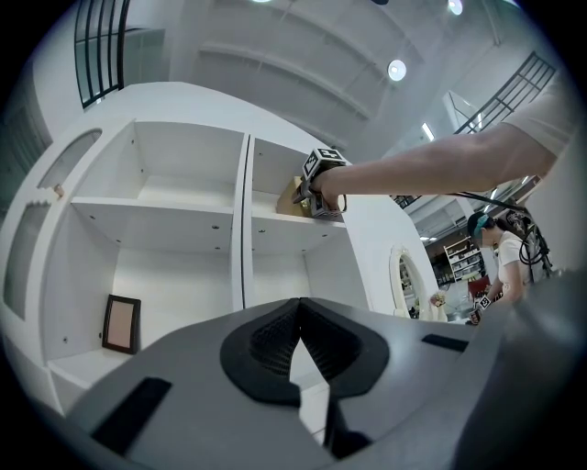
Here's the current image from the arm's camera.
For pixel column 409, row 265 versus pixel column 379, row 180, the deeper object is pixel column 409, row 265.
Taking pixel column 268, row 209 as the reference, pixel column 309, row 138 is farther away by 0.628 meters.
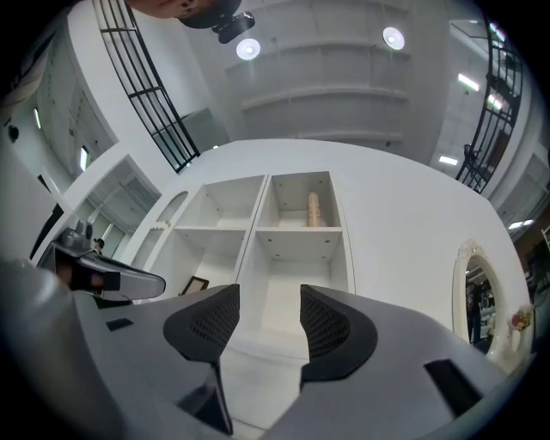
For pixel column 311, row 201 versus pixel column 338, row 111, the deeper object is pixel column 338, row 111.
Taking pixel column 231, row 228 as the reference, pixel column 250, row 184 is farther away by 0.225 meters.
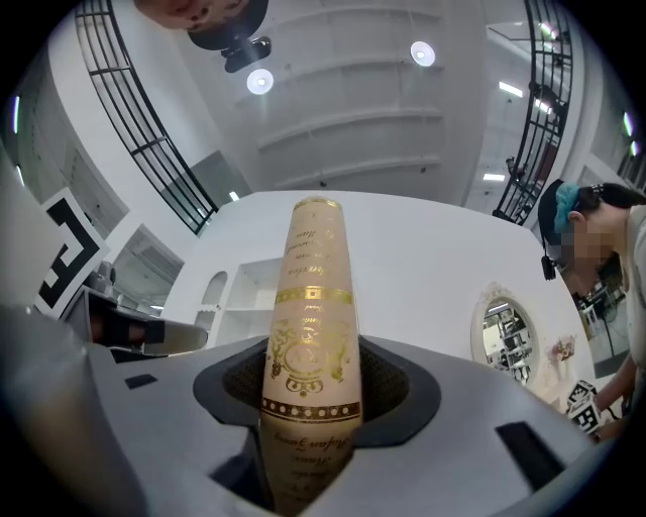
For pixel column 372, row 161 versus pixel column 204, row 146, the deeper object is pixel column 372, row 161.
Taking pixel column 306, row 325 as the reference, pixel column 347, row 169 is farther away by 3.715 meters.
